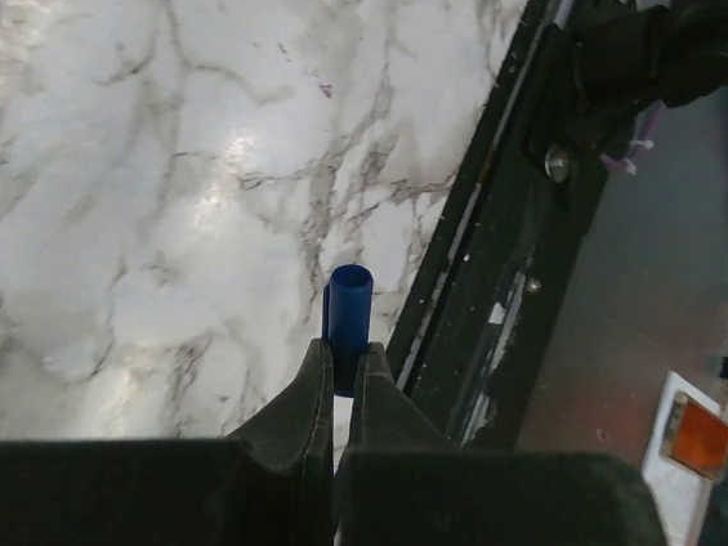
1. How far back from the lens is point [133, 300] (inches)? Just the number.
8.9
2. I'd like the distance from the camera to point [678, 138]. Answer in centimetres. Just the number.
52.7
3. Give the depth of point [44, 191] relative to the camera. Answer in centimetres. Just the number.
20.4
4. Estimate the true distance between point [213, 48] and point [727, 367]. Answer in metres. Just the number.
0.728
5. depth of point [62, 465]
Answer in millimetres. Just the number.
34
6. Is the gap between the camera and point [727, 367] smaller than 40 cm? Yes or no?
no
